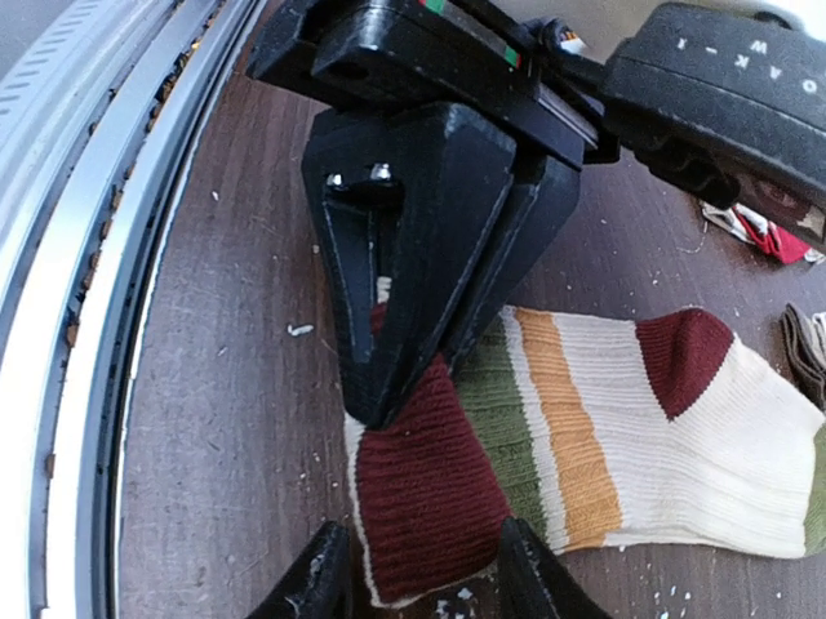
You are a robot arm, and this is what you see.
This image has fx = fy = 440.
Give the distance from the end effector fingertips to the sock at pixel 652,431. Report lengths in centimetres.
10.1 cm.
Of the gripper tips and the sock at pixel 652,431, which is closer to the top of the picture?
The sock at pixel 652,431.
